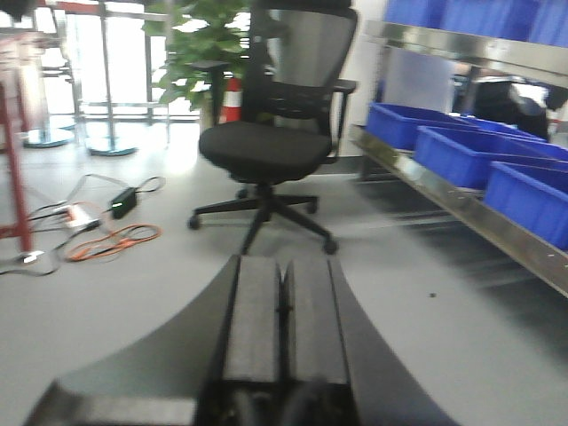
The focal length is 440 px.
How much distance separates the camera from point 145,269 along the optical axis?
161.2 cm

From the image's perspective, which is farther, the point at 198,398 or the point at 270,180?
the point at 270,180

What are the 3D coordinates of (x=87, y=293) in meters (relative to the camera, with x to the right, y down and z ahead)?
(-0.610, 0.329, 1.459)

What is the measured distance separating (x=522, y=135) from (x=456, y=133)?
1.215 feet

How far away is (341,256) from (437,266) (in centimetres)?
40.2

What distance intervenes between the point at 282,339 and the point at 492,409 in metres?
1.348

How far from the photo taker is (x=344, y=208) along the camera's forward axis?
228.5cm

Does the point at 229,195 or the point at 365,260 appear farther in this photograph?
the point at 229,195

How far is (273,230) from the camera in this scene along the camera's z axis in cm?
198.3

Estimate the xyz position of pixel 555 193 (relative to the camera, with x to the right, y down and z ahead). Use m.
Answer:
(0.849, -0.001, 1.334)

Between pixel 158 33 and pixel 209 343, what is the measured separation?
3071 millimetres

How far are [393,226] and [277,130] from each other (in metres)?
0.766

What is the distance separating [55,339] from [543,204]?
1502 millimetres

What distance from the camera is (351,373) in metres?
0.075

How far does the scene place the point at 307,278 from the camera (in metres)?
0.104

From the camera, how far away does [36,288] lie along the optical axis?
57.27 inches

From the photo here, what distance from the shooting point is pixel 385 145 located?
2201mm

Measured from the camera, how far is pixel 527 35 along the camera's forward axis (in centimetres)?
151.8

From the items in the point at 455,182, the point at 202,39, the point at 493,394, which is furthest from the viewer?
the point at 202,39

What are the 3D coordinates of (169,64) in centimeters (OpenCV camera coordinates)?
(-65.8, -82.7, 283.0)

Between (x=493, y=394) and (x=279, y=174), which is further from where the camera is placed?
(x=279, y=174)

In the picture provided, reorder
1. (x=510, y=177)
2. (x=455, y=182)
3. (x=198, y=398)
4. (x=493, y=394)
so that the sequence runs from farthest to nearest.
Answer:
(x=455, y=182) > (x=510, y=177) > (x=493, y=394) > (x=198, y=398)

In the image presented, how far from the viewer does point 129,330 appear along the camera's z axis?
4.308 ft
